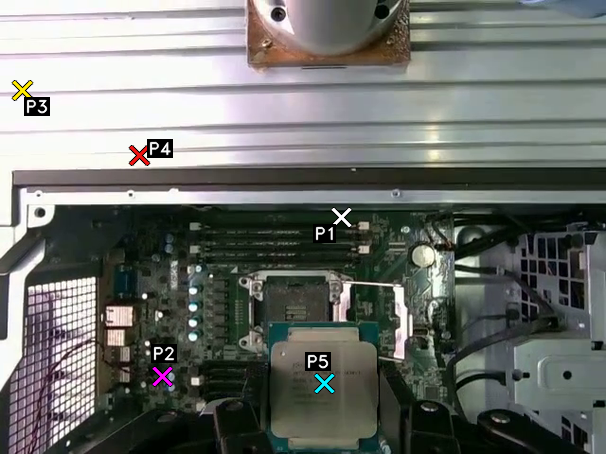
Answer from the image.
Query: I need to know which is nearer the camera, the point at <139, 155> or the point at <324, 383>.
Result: the point at <324, 383>
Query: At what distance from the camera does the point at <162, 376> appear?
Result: 33.9 cm
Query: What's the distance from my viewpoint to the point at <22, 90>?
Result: 37.5 cm
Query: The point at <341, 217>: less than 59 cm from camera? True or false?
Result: true
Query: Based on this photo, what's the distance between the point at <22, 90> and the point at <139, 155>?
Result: 13.9 cm
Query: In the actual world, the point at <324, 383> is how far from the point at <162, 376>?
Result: 24.4 cm
